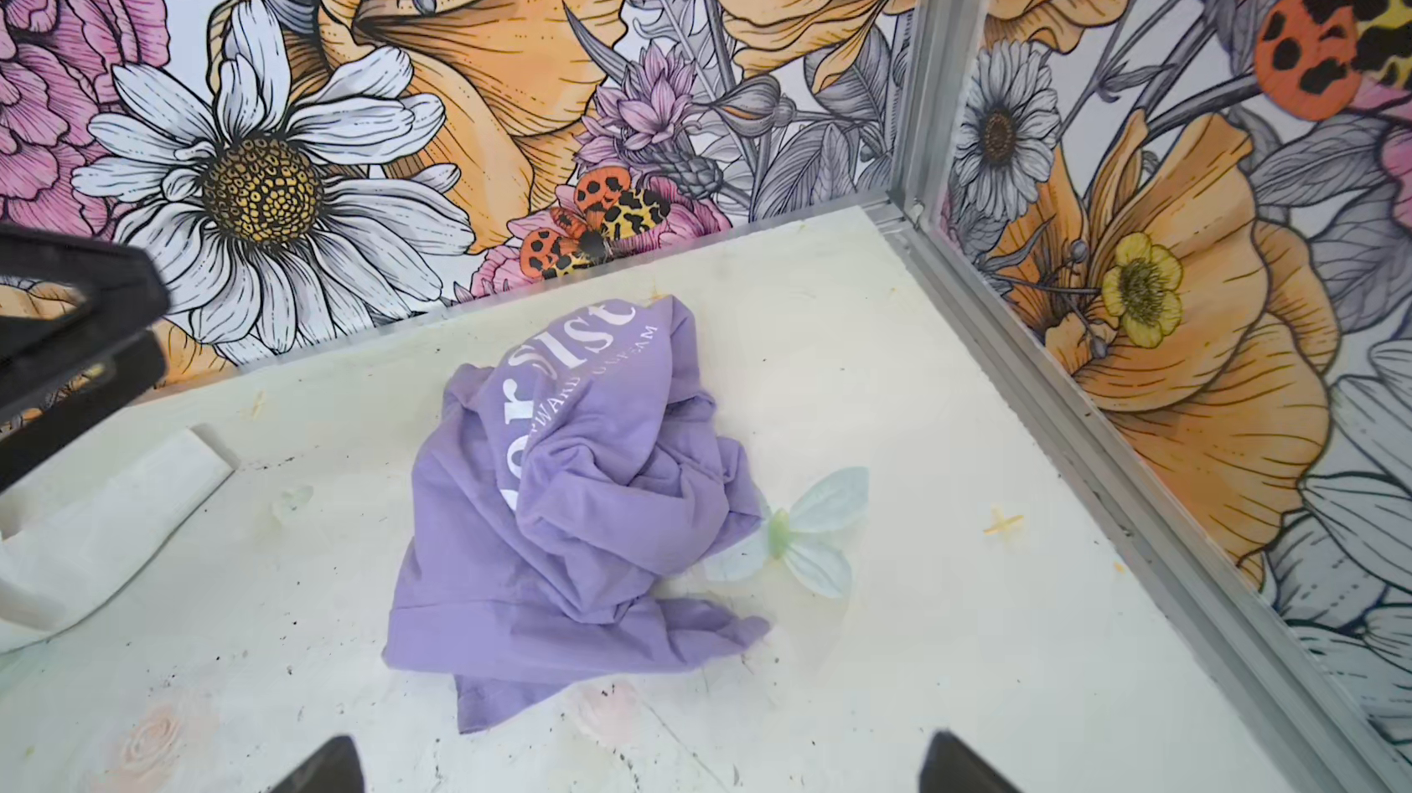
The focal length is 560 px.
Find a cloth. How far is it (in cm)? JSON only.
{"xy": [580, 482], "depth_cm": 27.6}
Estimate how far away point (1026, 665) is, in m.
0.277
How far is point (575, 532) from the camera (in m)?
0.271
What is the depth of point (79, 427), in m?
0.168
